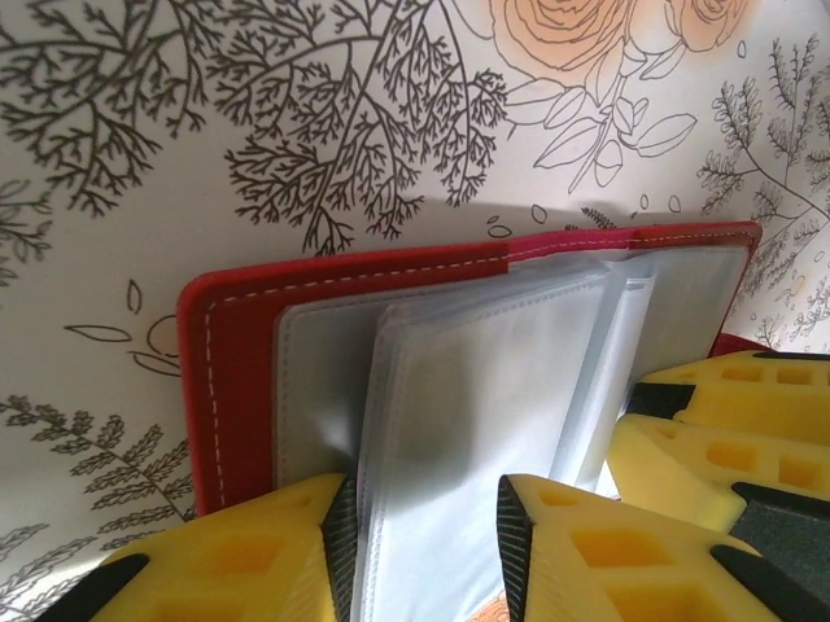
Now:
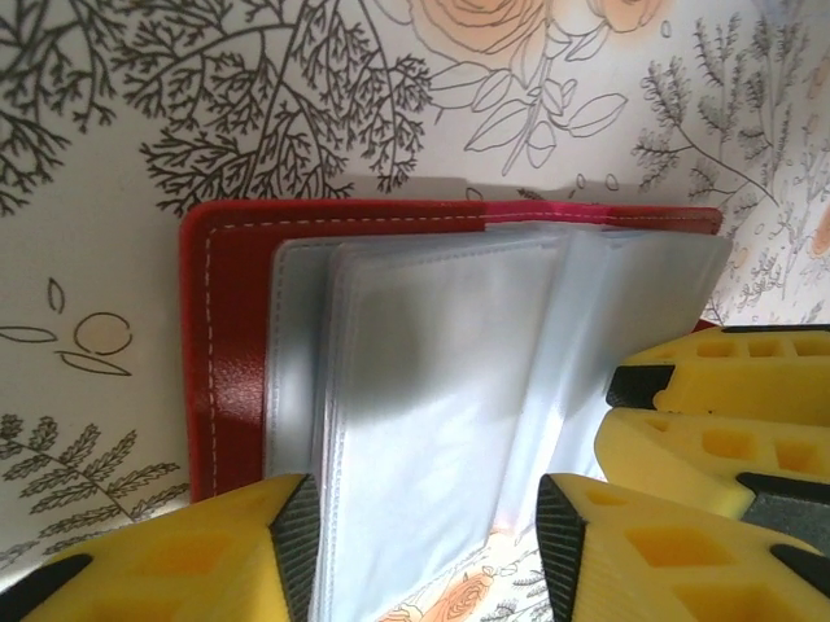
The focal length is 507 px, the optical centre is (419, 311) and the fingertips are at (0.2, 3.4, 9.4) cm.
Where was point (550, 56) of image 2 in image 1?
[625, 74]
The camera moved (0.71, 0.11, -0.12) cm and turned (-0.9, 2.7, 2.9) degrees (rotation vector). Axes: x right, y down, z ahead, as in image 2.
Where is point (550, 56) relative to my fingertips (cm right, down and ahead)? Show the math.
Same point in image 1: (625, 74)
Lens distortion: small
Corrected for the turn = (625, 74) rotated by (0.9, -2.7, -2.9) degrees = (587, 59)
Parallax in x = 587 - 550 = 37 px
Pixels from centre = 587 - 419 = 168 px
Depth = (focal length × move right - pixels from centre × move ahead) / parallax = (507 × 0.71 - 168 × (-0.12)) / 37 = (359.97 - (-20.16)) / 37 = 380.13 / 37 = 10.3 cm
Right of the camera = (x - centre x) × depth / focal length = (550 - 419) × 10.3 / 507 = 2.7 cm
Down from the camera = (y - centre y) × depth / focal length = (56 - 311) × 10.3 / 507 = -5.2 cm
From the fingertips = (right, down, depth) - fingertips = (2.7, -5.2, 10.3) - (0.2, 3.4, 9.4) = (2.5, -8.6, 0.9) cm
Is that point where the fingertips would close? no
